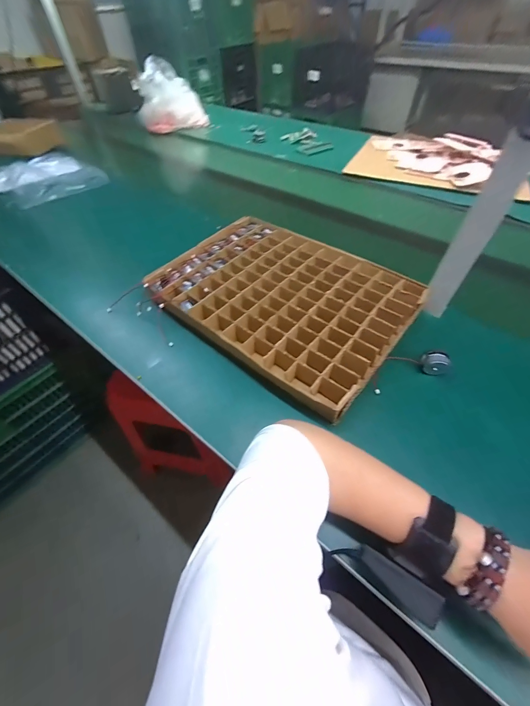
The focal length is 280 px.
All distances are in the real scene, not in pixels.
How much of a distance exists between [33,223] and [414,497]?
1.003 meters

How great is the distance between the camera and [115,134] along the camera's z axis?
3.852ft

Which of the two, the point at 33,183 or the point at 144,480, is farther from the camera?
the point at 144,480

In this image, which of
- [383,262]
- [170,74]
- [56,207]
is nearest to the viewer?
[383,262]

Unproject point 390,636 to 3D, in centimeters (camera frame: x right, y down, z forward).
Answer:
(16.6, 37.4, 37.4)

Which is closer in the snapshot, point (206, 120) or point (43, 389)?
point (43, 389)

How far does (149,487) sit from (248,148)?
4.146 feet

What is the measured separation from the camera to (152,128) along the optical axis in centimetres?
115.2

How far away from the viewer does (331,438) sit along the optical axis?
31.7 cm

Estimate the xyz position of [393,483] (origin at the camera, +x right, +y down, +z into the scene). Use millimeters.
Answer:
(126, 127, 276)

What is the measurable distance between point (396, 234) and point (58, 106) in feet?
8.001

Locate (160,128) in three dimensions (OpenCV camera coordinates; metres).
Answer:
(-0.426, -0.916, 1.151)

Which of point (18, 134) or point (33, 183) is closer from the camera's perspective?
point (33, 183)

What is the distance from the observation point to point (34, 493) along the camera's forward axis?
3.373ft

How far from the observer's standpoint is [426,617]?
24.2 cm

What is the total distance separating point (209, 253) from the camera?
559 mm

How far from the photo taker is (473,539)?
23.8cm

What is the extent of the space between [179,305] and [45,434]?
0.876m

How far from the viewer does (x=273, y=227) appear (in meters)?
0.601

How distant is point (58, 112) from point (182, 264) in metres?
2.297

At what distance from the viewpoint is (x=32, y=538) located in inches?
38.90

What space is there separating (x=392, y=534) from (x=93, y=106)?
1.927 metres

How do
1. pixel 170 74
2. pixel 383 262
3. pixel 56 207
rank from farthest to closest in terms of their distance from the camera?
pixel 170 74 > pixel 56 207 > pixel 383 262
